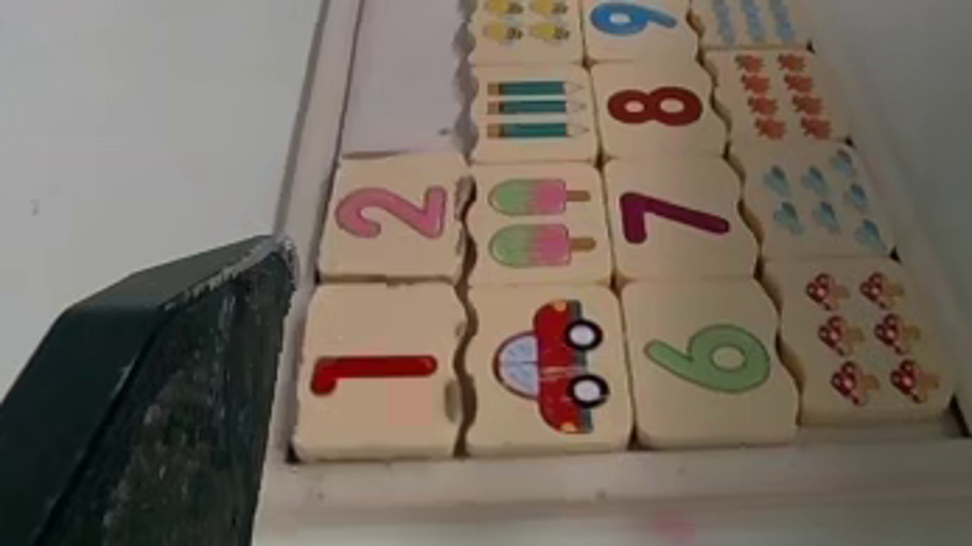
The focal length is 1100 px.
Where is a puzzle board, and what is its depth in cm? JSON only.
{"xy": [617, 270], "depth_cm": 20.8}
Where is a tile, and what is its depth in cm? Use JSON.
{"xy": [376, 354], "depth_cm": 18.9}
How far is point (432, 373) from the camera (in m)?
0.186
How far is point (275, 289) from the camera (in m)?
0.094
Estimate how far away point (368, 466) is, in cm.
17.6
